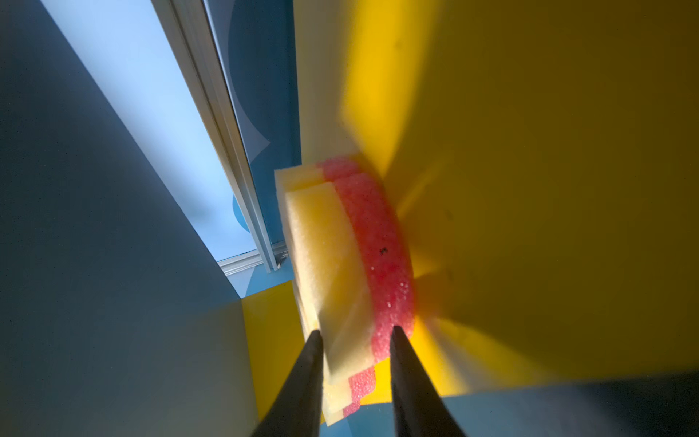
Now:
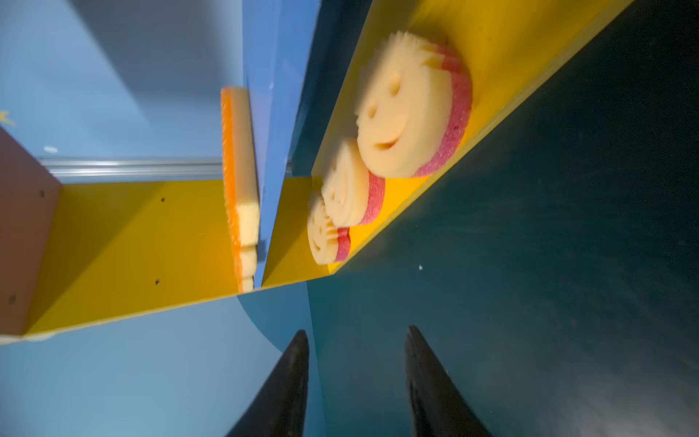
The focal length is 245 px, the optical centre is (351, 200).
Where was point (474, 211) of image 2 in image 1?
out of view
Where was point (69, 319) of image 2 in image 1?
out of view
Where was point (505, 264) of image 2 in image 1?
out of view
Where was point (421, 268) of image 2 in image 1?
out of view
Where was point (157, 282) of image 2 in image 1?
out of view
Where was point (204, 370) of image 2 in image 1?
out of view
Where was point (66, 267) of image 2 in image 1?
out of view
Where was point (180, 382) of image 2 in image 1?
out of view
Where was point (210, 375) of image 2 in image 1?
out of view
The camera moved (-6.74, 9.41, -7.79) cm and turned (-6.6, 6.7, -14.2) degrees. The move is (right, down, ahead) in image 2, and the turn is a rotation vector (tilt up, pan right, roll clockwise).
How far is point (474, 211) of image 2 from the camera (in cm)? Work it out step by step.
In image 1: out of view, so can't triangulate
Depth ≈ 18.3 cm
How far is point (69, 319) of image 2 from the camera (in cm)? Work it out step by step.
In image 1: out of view, so can't triangulate
Depth ≈ 30.8 cm
